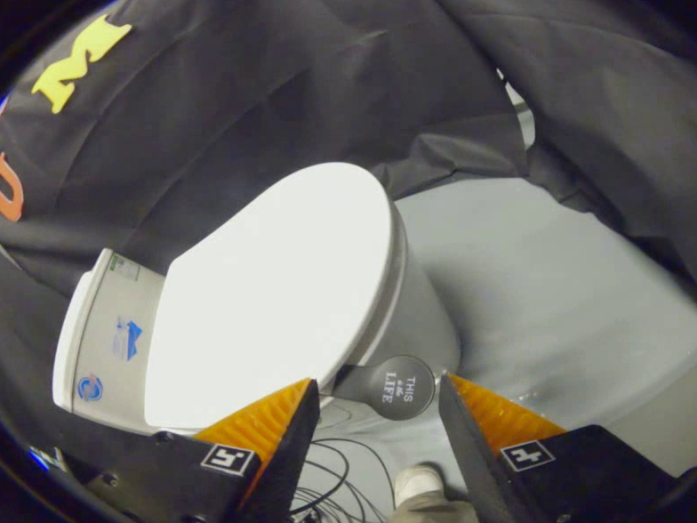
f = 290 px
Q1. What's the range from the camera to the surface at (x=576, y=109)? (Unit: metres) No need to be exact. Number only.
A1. 0.28

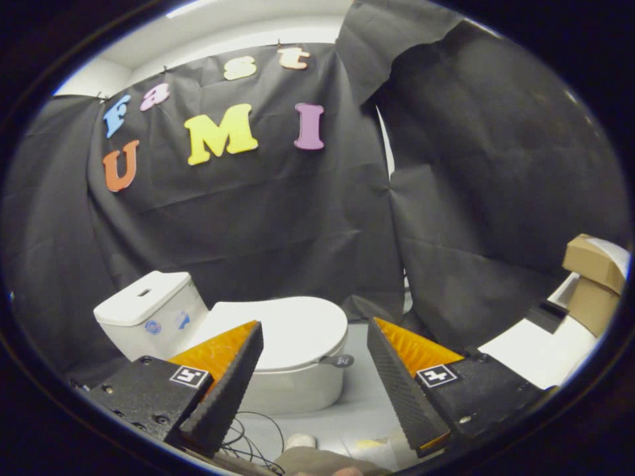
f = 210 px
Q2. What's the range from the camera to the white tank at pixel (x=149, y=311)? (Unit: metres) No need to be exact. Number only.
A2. 0.38

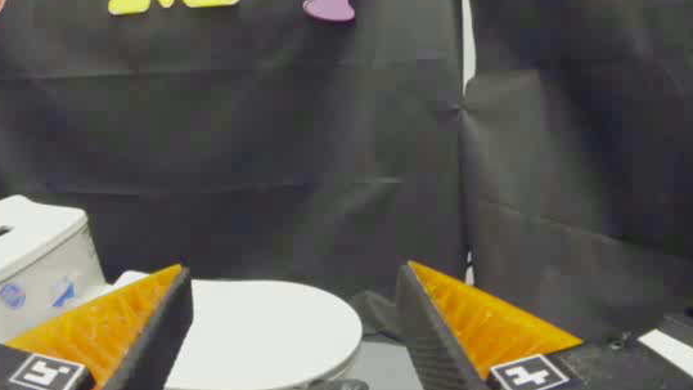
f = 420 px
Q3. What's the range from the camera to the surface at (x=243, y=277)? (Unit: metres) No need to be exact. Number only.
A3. 1.24

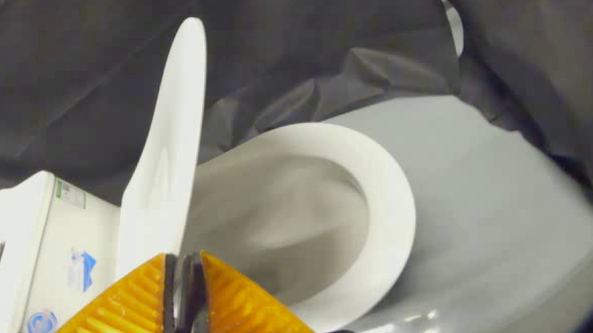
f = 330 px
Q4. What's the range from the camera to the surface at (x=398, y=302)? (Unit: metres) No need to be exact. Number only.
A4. 0.55

